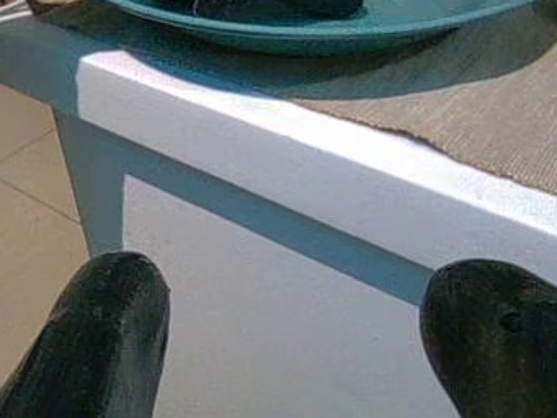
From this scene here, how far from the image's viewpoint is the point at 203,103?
0.260m

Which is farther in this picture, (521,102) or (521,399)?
(521,102)

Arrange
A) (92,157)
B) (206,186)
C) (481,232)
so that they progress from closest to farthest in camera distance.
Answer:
(481,232) → (206,186) → (92,157)

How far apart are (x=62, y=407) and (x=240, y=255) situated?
0.268 m

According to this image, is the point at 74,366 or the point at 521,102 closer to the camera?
the point at 74,366

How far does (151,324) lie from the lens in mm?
89

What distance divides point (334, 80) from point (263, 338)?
15.5 cm

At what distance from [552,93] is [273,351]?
0.191m

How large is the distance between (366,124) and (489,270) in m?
0.158

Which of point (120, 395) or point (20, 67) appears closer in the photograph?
point (120, 395)

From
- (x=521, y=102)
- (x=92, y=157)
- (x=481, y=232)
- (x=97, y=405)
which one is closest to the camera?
(x=97, y=405)

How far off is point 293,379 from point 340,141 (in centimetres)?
17.3

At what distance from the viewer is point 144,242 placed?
38.3cm

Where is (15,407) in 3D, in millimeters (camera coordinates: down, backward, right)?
(19, -62, -26)

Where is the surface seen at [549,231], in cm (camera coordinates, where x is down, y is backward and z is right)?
(0.7, -20.0, 8.1)

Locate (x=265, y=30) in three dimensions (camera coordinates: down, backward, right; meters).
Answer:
(-0.063, -0.236, -0.005)

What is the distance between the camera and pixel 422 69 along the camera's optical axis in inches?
10.91

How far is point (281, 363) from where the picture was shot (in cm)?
36.1

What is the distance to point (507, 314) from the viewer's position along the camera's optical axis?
0.082 meters

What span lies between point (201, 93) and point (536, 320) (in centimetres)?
20.6

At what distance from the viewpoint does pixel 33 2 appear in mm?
335

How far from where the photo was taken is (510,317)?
8.1 centimetres

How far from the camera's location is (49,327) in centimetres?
7.5
